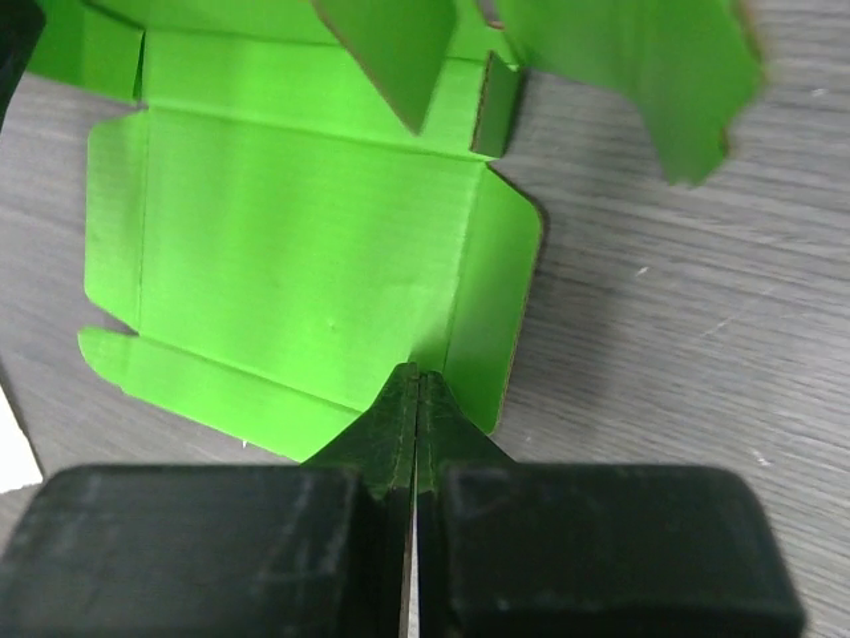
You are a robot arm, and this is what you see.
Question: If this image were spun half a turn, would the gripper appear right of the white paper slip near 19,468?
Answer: no

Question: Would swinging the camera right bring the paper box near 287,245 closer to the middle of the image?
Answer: no

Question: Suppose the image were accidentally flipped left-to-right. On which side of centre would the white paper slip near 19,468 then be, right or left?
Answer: right

